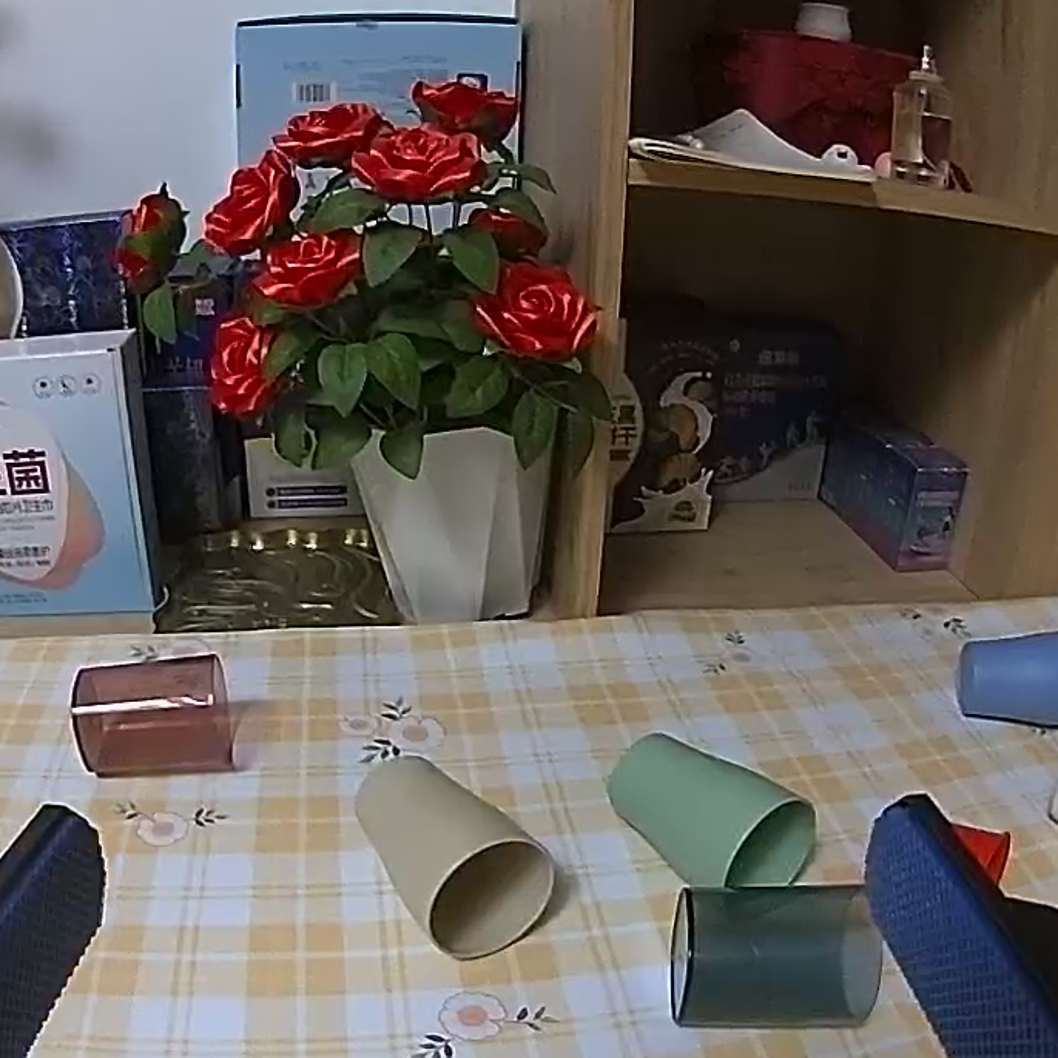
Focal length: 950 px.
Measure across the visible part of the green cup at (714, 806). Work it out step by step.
True size ≈ 6.4 cm
Edges: (677, 872), (739, 765)
Size in pixels = √((739 - 677)² + (872 - 765)²) = 124 px
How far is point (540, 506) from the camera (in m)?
0.753
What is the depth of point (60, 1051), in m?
0.366
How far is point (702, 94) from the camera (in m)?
0.847
